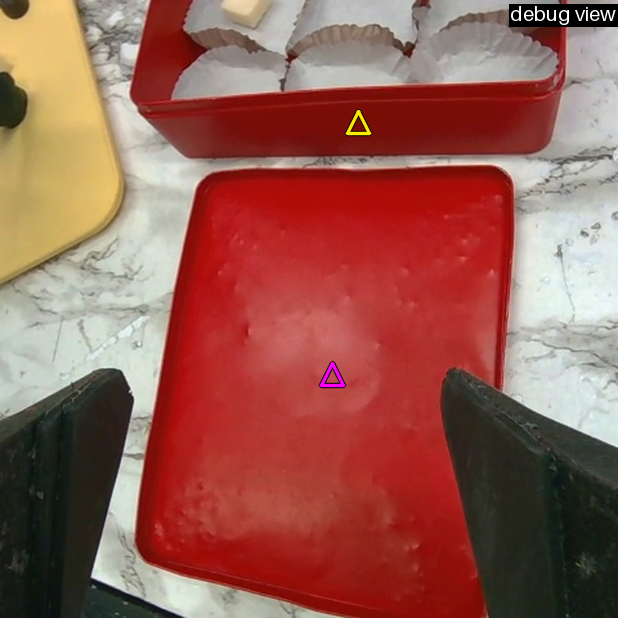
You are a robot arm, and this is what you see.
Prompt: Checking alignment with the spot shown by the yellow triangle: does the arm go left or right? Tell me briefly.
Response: Should be right.

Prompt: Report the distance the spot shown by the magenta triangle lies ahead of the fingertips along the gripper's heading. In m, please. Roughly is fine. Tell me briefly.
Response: Around 0.10 m forward.

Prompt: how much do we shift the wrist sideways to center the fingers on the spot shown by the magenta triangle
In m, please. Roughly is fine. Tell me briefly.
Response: My estimate is 0.02 m right.

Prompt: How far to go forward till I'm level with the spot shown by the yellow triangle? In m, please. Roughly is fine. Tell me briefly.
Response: About 0.20 m.

